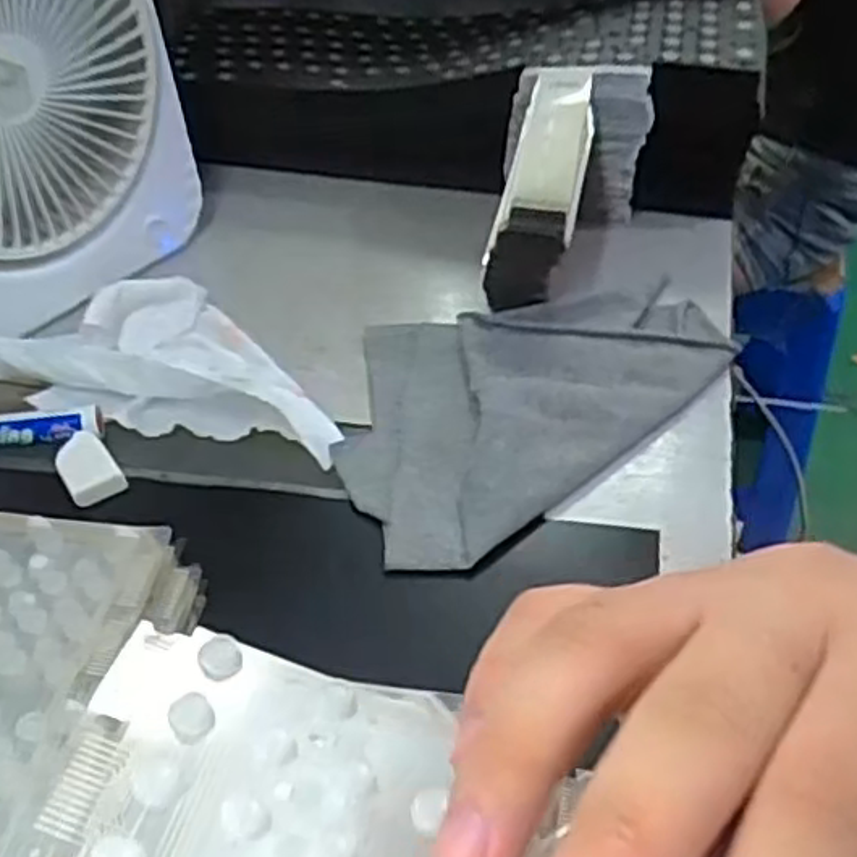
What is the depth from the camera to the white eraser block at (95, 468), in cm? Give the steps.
Edge pixels: (72, 436), (111, 498)
Physical size across the line of sight: about 3.4 cm
Apparent size = sqrt((111 - 72)^2 + (498 - 436)^2) = 73 px
Focal length: about 960 px
Distance = focal length * physical size / apparent size = 960 * 3.4 / 73 = 44.7 cm
